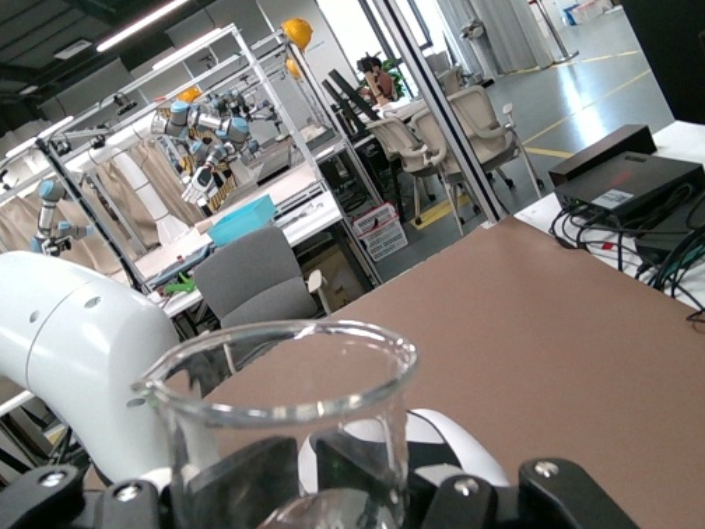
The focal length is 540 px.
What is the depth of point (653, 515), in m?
0.51
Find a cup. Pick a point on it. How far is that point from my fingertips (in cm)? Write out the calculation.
Where the fingertips would meet: pixel (311, 433), depth ≈ 16.4 cm
Cup: pixel (283, 414), depth ≈ 9.3 cm
Ahead = object depth − fingertip depth = 9.3 − 16.4 = -7.1 cm
Right of the fingertips ≈ 0.0 cm
Down from the fingertips ≈ -2.9 cm
Straight-line distance = √(ahead² + right² + down²) = √((-7.1)² + 0.0² + (-2.9)²) = 7.7 cm
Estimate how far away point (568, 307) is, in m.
0.88
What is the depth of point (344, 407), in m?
0.10
